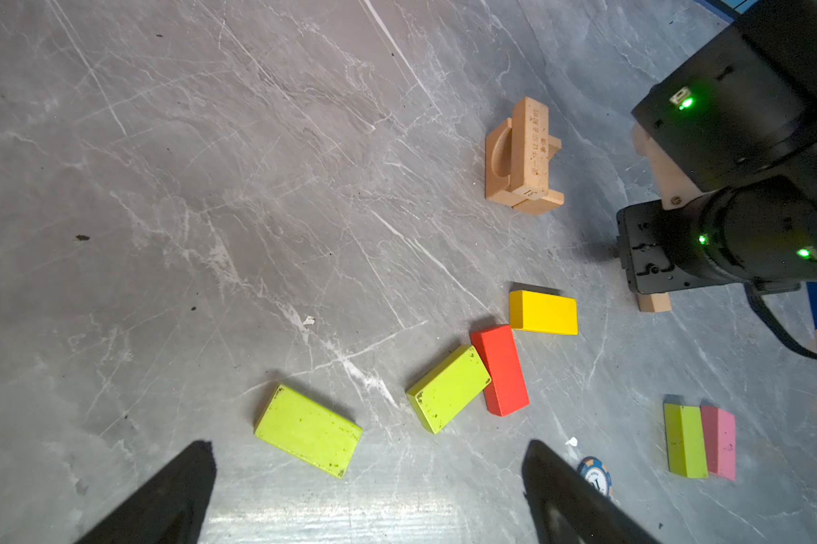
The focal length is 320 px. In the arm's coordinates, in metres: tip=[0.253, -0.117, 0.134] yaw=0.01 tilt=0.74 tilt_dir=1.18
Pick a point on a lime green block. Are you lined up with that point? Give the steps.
Lime green block: pixel (296, 426)
Going straight down, the gripper lands at: (305, 403)
Gap right in the picture: about -0.004 m
Gap up in the picture: about -0.012 m
Picture right, in the arm's axes = (cos(yaw), sin(yaw)) = (cos(0.01), sin(0.01)) = (1.000, 0.010)
Picture up, in the arm's axes = (-sin(yaw), cos(yaw)) = (-0.010, 1.000)
Move = gap right * picture right + gap up * picture up = -0.004 * (1.000, 0.010) + (-0.012) * (-0.010, 1.000) = (-0.004, -0.012) m
Target = tip + move = (0.253, -0.117) + (-0.004, -0.012) = (0.249, -0.129) m
Distance to move = sqrt((-0.004)^2 + (-0.012)^2) = 0.013 m
Lined up (within 0.02 m)? 0.013 < 0.02, so yes
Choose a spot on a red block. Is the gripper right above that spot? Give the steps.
Red block: pixel (494, 341)
Going straight down, the gripper lands at: (305, 403)
Gap right in the picture: about 0.144 m
Gap up in the picture: about 0.035 m
Picture right, in the arm's axes = (cos(yaw), sin(yaw)) = (cos(0.01), sin(0.01)) = (1.000, 0.010)
Picture up, in the arm's axes = (-sin(yaw), cos(yaw)) = (-0.010, 1.000)
Move = gap right * picture right + gap up * picture up = 0.144 * (1.000, 0.010) + 0.035 * (-0.010, 1.000) = (0.144, 0.036) m
Target = tip + move = (0.253, -0.117) + (0.144, 0.036) = (0.397, -0.081) m
Distance to move = sqrt(0.144^2 + 0.036^2) = 0.148 m
Lined up (within 0.02 m)? 0.148 >= 0.02, so no
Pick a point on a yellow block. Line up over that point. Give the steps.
Yellow block: pixel (538, 311)
Going straight down, the gripper lands at: (305, 403)
Gap right in the picture: about 0.192 m
Gap up in the picture: about 0.057 m
Picture right, in the arm's axes = (cos(yaw), sin(yaw)) = (cos(0.01), sin(0.01)) = (1.000, 0.010)
Picture up, in the arm's axes = (-sin(yaw), cos(yaw)) = (-0.010, 1.000)
Move = gap right * picture right + gap up * picture up = 0.192 * (1.000, 0.010) + 0.057 * (-0.010, 1.000) = (0.191, 0.059) m
Target = tip + move = (0.253, -0.117) + (0.191, 0.059) = (0.444, -0.058) m
Distance to move = sqrt(0.191^2 + 0.059^2) = 0.200 m
Already lined up (within 0.02 m)? 0.200 >= 0.02, so no
